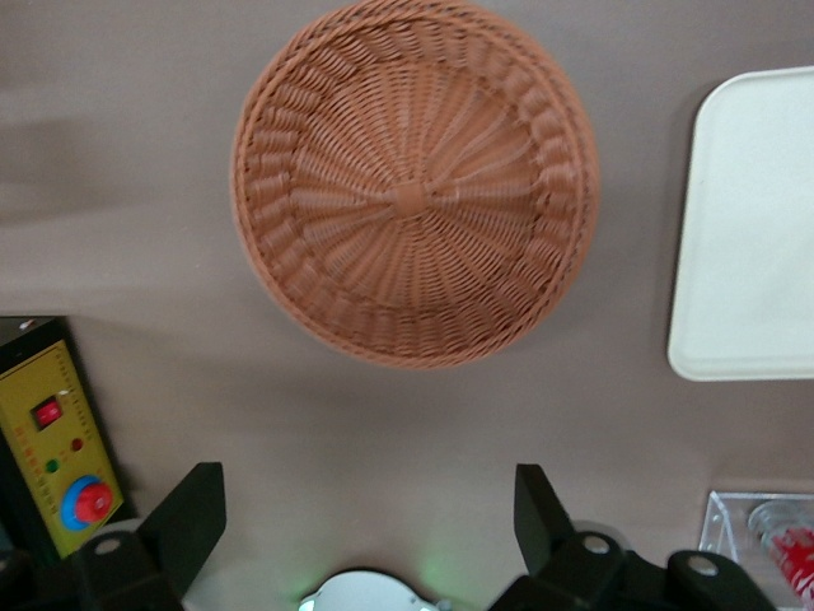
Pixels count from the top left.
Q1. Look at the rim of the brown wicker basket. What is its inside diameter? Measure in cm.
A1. approximately 27 centimetres

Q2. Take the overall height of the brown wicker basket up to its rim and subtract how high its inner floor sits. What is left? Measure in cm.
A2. approximately 4 centimetres

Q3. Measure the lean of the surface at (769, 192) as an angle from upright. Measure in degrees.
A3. approximately 89 degrees

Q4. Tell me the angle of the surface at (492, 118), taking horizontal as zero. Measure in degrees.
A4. approximately 1 degree

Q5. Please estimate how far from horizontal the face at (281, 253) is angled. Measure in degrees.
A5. approximately 59 degrees

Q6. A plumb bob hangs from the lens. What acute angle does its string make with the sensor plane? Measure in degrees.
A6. approximately 67 degrees

